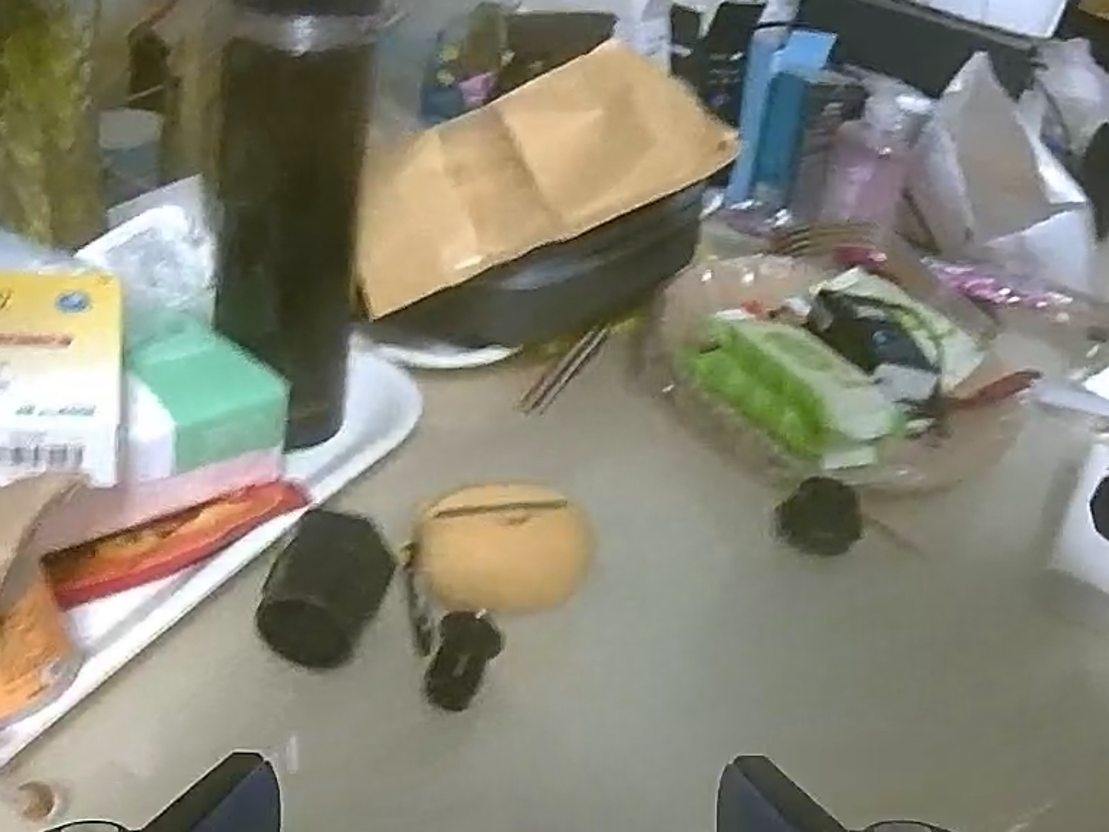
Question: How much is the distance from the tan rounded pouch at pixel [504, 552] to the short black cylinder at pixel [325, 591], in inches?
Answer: About 2.8 in, straight-line.

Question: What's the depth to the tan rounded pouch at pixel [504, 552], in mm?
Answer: About 402 mm from the camera.

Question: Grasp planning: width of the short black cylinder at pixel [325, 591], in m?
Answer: roughly 0.041 m

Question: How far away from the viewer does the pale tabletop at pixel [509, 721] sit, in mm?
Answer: About 381 mm from the camera.

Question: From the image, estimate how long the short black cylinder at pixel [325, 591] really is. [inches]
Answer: It measures roughly 2.4 in.

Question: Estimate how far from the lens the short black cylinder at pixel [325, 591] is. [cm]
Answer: About 36.9 cm.

